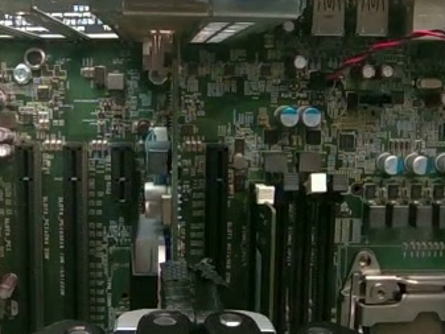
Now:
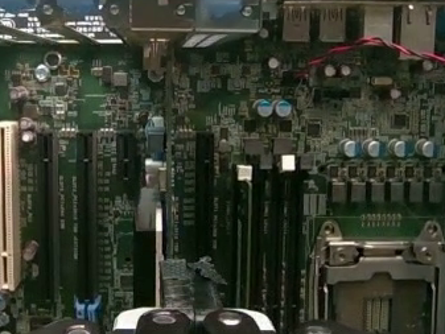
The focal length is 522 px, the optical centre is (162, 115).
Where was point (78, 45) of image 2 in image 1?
[65, 40]
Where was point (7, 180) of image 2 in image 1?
out of view
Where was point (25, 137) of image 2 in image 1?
[1, 151]
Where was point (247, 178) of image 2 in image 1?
[269, 202]
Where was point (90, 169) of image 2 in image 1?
[79, 189]
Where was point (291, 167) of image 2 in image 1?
[321, 187]
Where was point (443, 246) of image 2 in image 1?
out of view
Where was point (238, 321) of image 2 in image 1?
on the gripper
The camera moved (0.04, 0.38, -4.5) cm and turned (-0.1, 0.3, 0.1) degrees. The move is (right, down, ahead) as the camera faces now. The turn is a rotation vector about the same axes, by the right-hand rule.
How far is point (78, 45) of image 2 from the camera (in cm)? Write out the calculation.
In image 1: (65, 40)
Lens distortion: small
With the camera's turn undone = (65, 40) rotated by (0.1, -0.3, -0.1) degrees = (62, 39)
Shift in x = 62 - 78 = -16 px
Pixels from centre = 62 - 162 = -100 px
Depth = (focal length * move right - pixels from centre * move ahead) / shift = (522 * 0.04 - (-100) * (-4.5)) / (-16) = (20.88 - 450) / (-16) = -429.12 / (-16) = 26.8 cm
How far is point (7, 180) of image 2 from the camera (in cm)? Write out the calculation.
In image 1: out of view, so can't triangulate
Depth ~ 26.2 cm
